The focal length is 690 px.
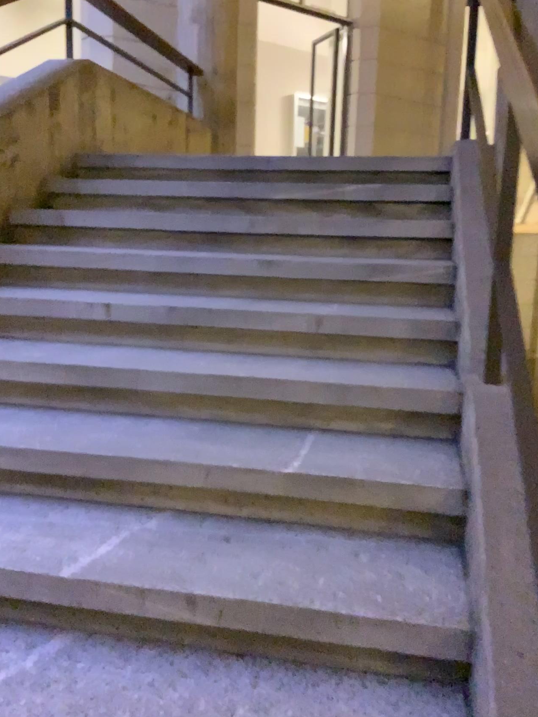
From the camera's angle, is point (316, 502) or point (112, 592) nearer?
point (112, 592)

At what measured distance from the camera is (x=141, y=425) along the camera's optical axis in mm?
1944

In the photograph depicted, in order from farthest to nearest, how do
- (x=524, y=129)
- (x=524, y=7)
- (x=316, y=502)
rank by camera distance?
1. (x=524, y=7)
2. (x=316, y=502)
3. (x=524, y=129)

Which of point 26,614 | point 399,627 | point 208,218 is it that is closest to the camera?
point 399,627

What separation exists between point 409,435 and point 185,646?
82 centimetres

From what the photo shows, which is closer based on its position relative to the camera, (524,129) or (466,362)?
(524,129)

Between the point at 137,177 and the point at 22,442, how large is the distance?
1873 millimetres

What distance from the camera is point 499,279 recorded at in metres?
1.57

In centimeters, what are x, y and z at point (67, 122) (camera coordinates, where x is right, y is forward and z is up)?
(-105, 357, 123)

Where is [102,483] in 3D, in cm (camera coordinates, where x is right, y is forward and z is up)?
(-44, 185, -33)

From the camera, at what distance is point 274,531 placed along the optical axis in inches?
65.7

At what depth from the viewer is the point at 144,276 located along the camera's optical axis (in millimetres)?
2719

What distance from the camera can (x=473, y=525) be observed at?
1461mm

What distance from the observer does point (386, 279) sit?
2.53 meters

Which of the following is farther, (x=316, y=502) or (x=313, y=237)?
(x=313, y=237)

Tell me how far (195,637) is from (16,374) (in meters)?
1.06

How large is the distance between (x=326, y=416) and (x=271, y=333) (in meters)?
0.45

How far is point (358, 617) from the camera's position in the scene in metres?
1.34

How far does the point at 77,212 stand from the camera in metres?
3.00

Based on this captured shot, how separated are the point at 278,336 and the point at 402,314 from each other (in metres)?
0.42

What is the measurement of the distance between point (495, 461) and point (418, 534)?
0.26m

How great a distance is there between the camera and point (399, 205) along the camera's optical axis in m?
2.90

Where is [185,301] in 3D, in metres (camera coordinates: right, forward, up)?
(-0.29, 2.36, 0.20)
